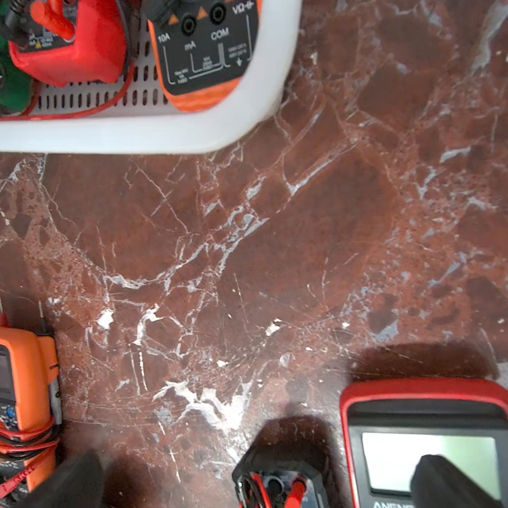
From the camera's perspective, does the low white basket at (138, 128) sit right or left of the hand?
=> left
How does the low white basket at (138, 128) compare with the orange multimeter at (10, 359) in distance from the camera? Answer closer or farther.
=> closer
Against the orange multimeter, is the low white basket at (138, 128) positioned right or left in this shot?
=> right
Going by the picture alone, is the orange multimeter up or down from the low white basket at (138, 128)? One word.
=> down
